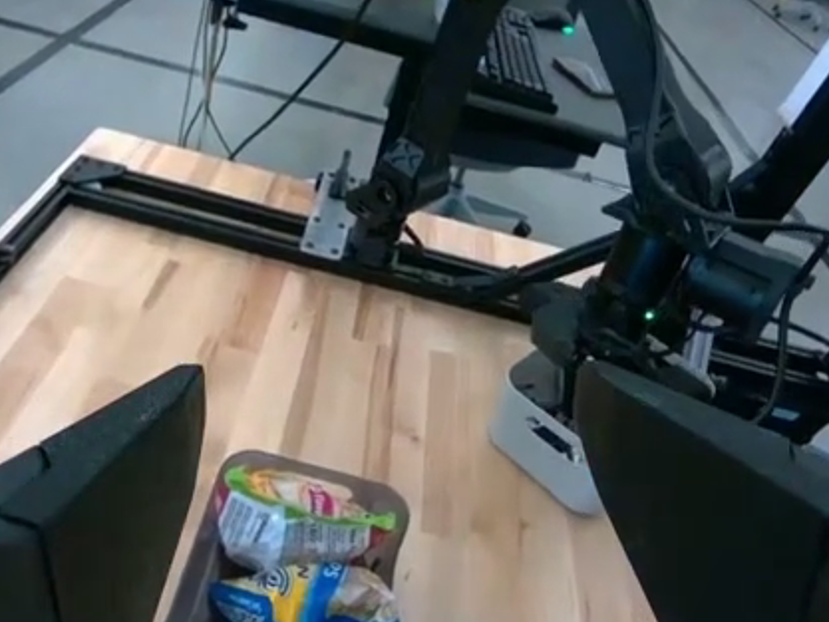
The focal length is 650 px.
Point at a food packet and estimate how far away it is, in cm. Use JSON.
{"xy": [331, 595], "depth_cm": 38.0}
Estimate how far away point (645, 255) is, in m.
0.518
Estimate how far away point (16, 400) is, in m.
0.551
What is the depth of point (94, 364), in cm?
59.5
